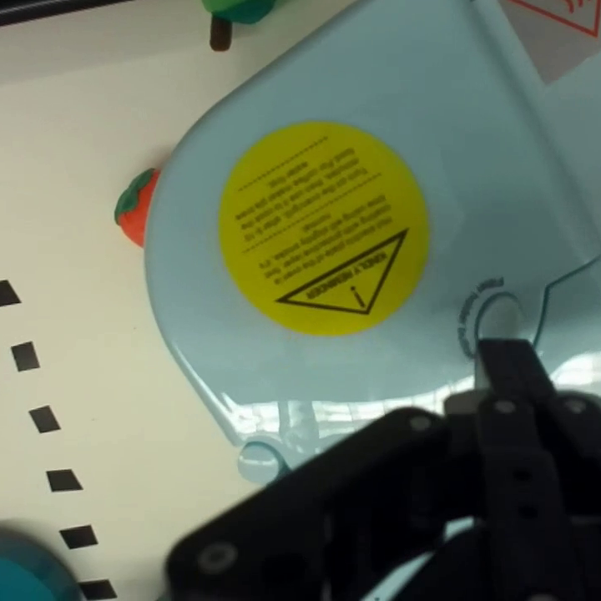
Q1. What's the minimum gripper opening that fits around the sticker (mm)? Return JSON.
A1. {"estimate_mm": 64}

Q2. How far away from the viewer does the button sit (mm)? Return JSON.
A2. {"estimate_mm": 184}

